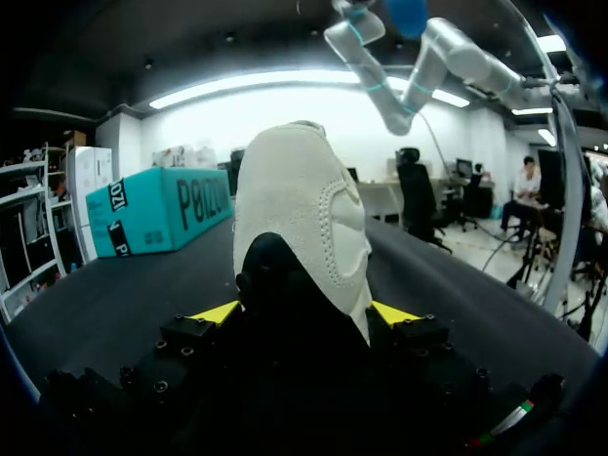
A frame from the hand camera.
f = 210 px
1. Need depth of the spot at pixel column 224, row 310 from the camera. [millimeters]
~79 mm
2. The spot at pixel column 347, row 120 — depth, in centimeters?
~298.2 cm
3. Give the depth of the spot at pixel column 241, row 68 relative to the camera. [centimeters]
~222.6 cm
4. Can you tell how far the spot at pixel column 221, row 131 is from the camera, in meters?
~2.848 m
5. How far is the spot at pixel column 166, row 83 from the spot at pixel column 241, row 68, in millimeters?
~1251 mm
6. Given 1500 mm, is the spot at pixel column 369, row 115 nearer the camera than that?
no
